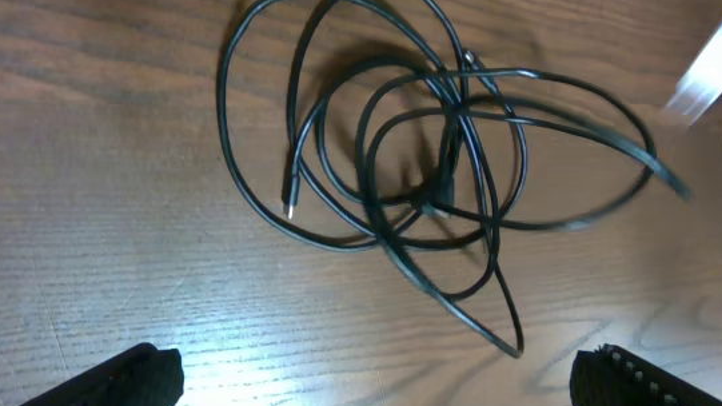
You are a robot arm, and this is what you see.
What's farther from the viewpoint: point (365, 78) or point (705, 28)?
Point (705, 28).
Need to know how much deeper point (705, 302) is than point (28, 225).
Approx. 249mm.
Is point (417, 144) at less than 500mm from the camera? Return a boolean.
True
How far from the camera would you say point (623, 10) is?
Approx. 349mm.
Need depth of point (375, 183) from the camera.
Approx. 281mm.
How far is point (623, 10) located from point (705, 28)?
Approx. 115mm.
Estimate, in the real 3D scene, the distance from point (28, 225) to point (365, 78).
Approx. 192mm.
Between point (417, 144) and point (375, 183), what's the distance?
Approx. 39mm.
